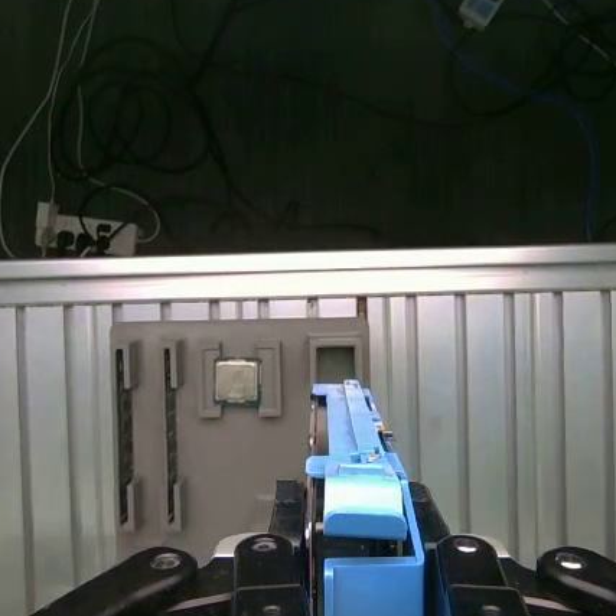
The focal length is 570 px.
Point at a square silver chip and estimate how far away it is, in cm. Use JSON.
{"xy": [238, 383], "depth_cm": 44.1}
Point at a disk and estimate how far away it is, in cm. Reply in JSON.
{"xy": [354, 442], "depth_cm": 16.6}
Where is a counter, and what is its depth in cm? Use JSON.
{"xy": [584, 394], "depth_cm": 46.1}
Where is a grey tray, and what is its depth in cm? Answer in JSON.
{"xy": [238, 496], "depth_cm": 45.4}
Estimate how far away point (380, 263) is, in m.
0.461
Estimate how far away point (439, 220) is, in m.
1.295
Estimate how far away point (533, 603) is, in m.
0.101
